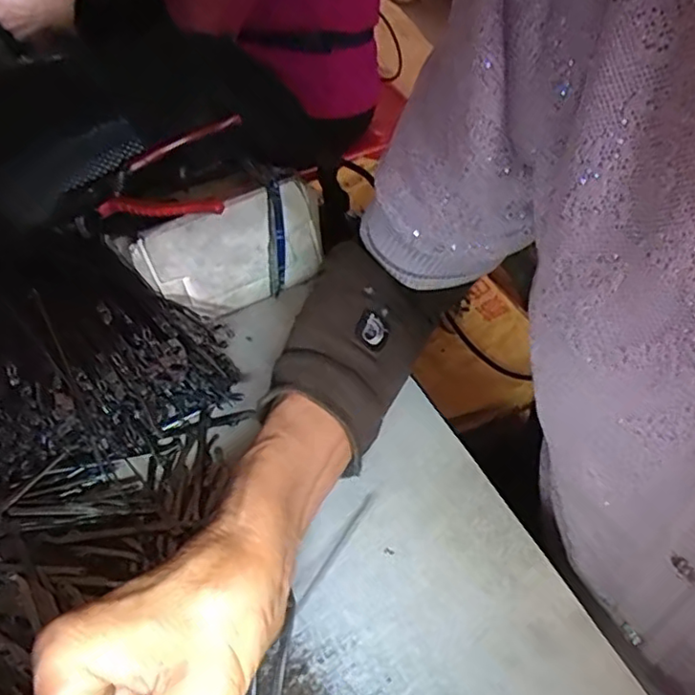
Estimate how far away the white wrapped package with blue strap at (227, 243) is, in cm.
44.2
